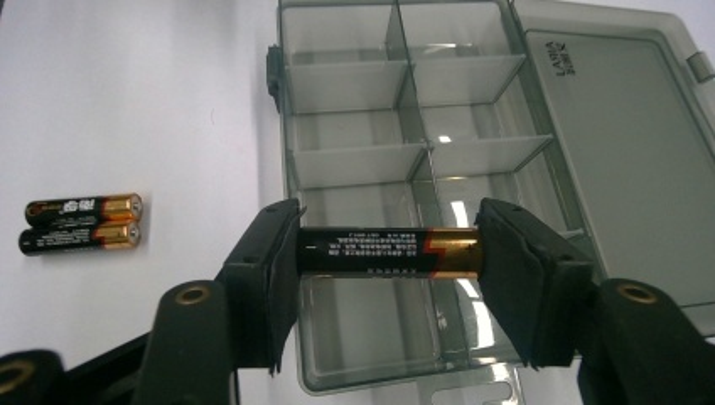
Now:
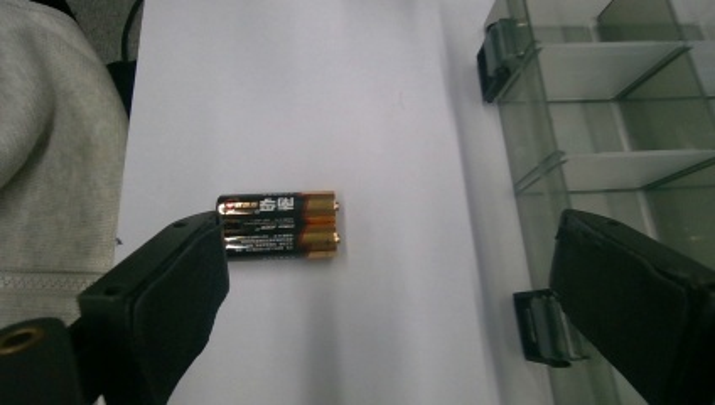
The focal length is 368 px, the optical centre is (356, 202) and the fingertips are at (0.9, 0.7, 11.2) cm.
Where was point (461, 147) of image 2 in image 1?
[257, 153]
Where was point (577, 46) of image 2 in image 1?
[323, 66]
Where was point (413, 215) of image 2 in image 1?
[211, 210]
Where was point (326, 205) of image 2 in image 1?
[123, 204]
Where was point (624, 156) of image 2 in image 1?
[342, 151]
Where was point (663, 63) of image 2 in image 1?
[404, 77]
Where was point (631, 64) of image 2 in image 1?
[382, 79]
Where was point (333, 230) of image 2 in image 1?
[125, 225]
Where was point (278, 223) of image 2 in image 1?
[81, 221]
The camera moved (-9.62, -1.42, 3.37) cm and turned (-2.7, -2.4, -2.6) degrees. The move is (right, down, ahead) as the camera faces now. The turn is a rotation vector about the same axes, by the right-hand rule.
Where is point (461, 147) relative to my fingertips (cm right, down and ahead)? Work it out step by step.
Match in image 1: (257, 153)
Lens distortion: small
Corrected for the turn = (257, 153) rotated by (2.7, 2.4, 2.6) degrees = (275, 132)
Shift in x = 275 − 461 = -186 px
Pixels from centre = 275 − 356 = -81 px
Depth = (focal length × move right − pixels from centre × move ahead) / shift = (368 × (-9.62) − (-81) × 3.37) / (-186) = (-3540.16 − (-272.97)) / (-186) = -3267.19 / (-186) = 17.6 cm
Right of the camera = (x − centre x) × depth / focal length = (461 − 356) × 17.6 / 368 = 5.0 cm
Down from the camera = (y − centre y) × depth / focal length = (147 − 202) × 17.6 / 368 = -2.6 cm
From the fingertips = (right, down, depth) − fingertips = (5.0, -2.6, 17.6) − (0.9, 0.7, 11.2) = (4.1, -3.3, 6.4) cm
Between the fingers? no
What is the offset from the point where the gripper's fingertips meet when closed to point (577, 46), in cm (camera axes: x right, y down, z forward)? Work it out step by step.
Match in image 1: (323, 66)
Lens distortion: small
Corrected for the turn = (323, 66) rotated by (2.7, 2.4, 2.6) degrees = (345, 45)
Shift in x = 345 − 577 = -232 px
Pixels from centre = 345 − 356 = -11 px
Depth = (focal length × move right − pixels from centre × move ahead) / shift = (368 × (-9.62) − (-11) × 3.37) / (-232) = (-3540.16 − (-37.07)) / (-232) = -3503.09 / (-232) = 15.1 cm
Right of the camera ≈ 9.2 cm
Down from the camera ≈ -6.5 cm
From the fingertips = (right, down, depth) − fingertips = (9.2, -6.5, 15.1) − (0.9, 0.7, 11.2) = (8.3, -7.2, 3.9) cm
Between the fingers? no
